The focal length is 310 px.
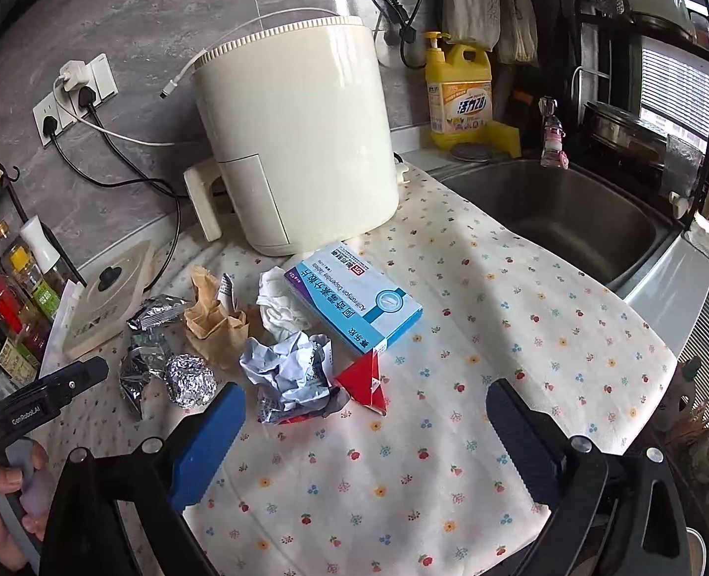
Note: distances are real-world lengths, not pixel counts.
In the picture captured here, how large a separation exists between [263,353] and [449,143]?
533mm

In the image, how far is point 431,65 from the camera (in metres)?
0.43

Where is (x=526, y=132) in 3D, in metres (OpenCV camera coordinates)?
(0.361, -0.333, 0.508)

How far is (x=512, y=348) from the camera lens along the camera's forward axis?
0.20 meters

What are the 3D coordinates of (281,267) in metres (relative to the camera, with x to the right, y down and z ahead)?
(-0.084, -0.024, 0.343)

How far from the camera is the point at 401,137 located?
0.55 meters

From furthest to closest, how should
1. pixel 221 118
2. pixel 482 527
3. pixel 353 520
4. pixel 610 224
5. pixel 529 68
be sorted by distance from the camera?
pixel 529 68
pixel 610 224
pixel 221 118
pixel 353 520
pixel 482 527

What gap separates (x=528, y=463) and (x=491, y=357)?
0.15m

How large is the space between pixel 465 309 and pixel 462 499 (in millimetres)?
157

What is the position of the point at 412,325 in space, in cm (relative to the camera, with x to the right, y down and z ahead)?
(4.9, 3.2, 25.6)

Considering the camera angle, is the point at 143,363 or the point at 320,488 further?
the point at 143,363

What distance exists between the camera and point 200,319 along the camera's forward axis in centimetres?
23.5

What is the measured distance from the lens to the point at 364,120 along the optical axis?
0.28 metres

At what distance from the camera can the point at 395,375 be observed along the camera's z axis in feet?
0.73

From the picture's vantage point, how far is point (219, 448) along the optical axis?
0.08 m

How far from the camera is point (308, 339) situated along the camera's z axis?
22.0 centimetres

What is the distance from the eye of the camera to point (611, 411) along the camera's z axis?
0.491 ft

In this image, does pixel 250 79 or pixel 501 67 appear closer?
pixel 250 79

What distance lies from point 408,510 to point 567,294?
0.22 m

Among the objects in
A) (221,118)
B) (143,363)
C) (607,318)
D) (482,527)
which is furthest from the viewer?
(221,118)

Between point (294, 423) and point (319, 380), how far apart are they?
0.152ft

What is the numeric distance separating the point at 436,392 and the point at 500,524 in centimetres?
10.8

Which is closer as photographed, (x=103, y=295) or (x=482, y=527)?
(x=482, y=527)
